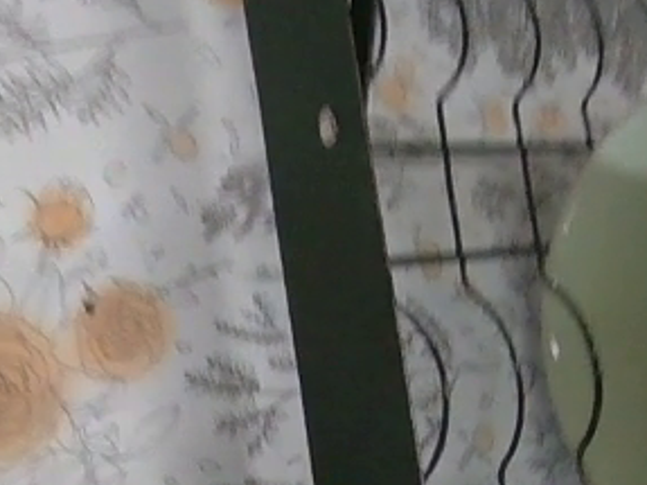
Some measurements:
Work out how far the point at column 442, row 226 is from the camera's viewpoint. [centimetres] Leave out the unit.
33.0
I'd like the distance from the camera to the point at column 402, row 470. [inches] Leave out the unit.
8.5
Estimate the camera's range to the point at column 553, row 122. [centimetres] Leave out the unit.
37.3
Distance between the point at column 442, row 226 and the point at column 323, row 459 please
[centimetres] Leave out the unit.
11.7
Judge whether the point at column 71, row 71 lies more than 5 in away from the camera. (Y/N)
Y.
